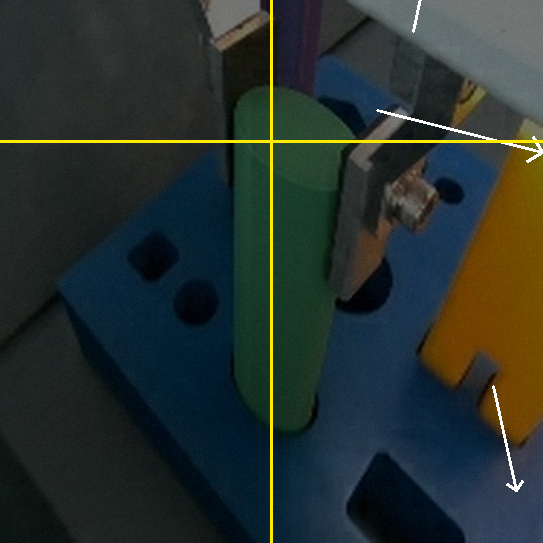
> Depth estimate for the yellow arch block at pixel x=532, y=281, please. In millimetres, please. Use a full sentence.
From the viewpoint of this photo, the yellow arch block at pixel x=532, y=281 is 157 millimetres away.
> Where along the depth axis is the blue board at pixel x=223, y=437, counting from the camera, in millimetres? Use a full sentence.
The blue board at pixel x=223, y=437 lies at roughly 194 millimetres from the camera.
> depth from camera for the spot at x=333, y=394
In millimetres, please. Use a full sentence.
Measured from the camera, the spot at x=333, y=394 is 207 millimetres away.
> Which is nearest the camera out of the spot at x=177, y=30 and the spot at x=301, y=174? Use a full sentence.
Of the spot at x=301, y=174 and the spot at x=177, y=30, the one nearer the lens is the spot at x=301, y=174.
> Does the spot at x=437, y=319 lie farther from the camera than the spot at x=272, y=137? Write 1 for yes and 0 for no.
1
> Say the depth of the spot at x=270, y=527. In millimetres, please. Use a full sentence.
Along the camera's viewing axis, the spot at x=270, y=527 is 176 millimetres out.
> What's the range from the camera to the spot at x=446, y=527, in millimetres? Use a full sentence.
As far as I can tell, the spot at x=446, y=527 is 187 millimetres from the camera.
